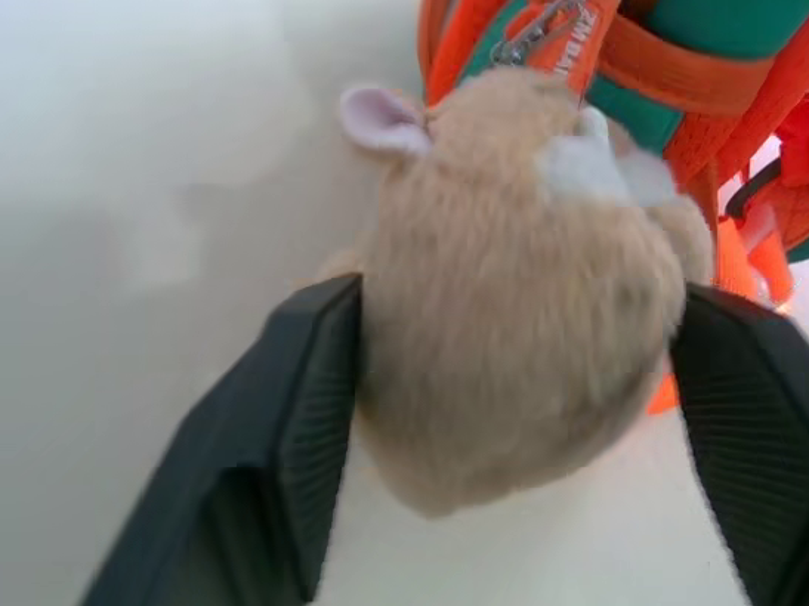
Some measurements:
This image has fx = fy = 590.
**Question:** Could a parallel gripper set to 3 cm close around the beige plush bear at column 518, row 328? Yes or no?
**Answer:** no

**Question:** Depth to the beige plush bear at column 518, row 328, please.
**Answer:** 8.1 cm

